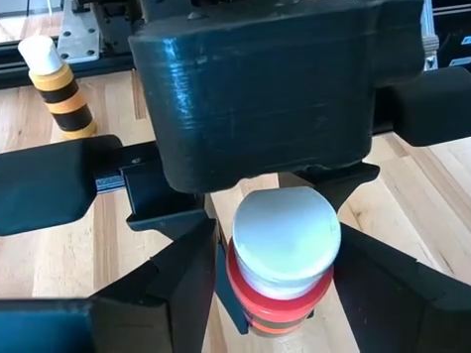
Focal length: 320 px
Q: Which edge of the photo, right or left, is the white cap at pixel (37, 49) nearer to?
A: left
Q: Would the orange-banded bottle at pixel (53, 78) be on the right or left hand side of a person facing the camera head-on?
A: right
